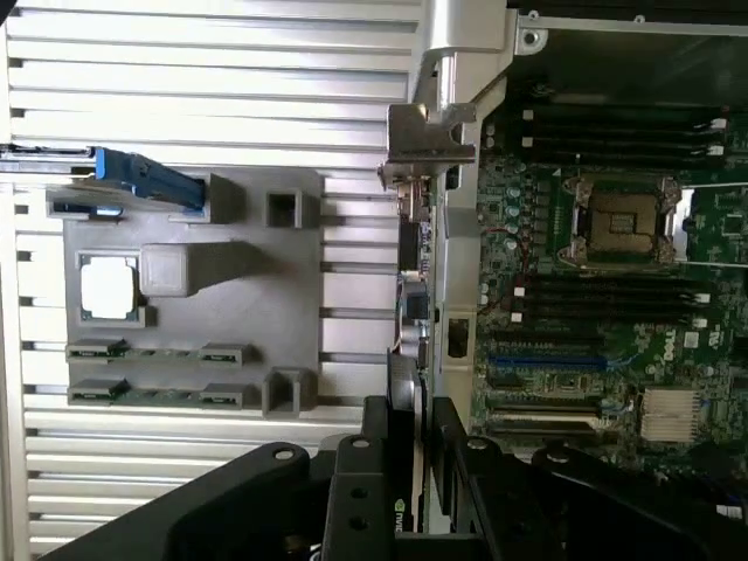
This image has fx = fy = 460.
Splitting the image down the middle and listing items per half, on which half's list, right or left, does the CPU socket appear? right
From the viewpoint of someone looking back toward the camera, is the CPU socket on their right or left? left
